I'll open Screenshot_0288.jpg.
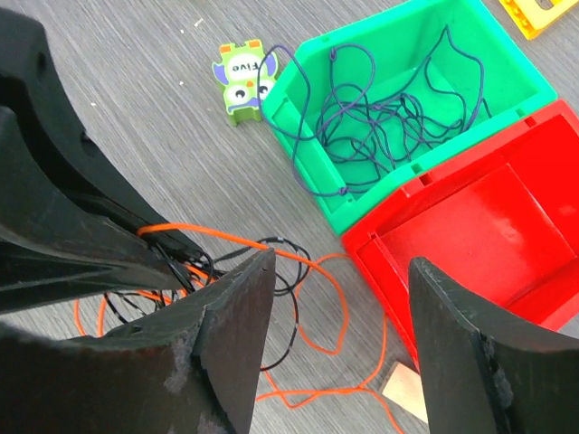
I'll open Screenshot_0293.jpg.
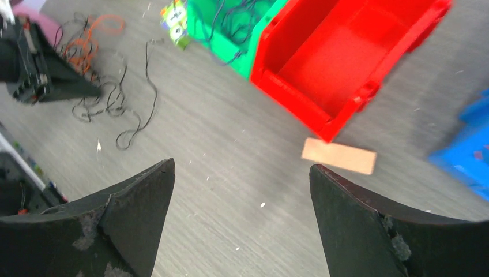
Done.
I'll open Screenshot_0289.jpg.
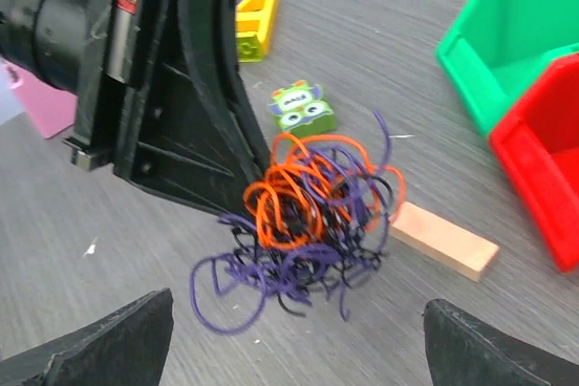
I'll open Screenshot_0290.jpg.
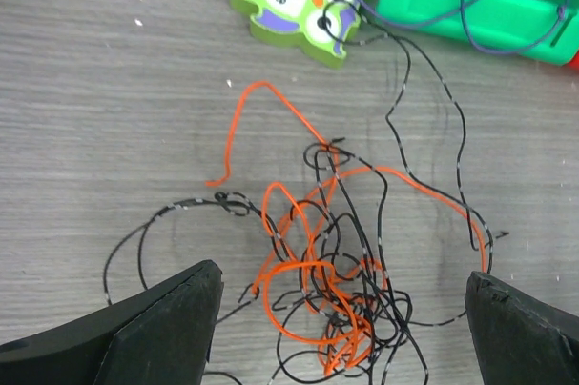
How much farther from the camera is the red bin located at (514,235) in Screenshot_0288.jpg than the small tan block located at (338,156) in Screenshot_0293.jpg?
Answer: 4.9 cm.
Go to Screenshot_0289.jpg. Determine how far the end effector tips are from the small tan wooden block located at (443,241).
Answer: 18.5 cm.
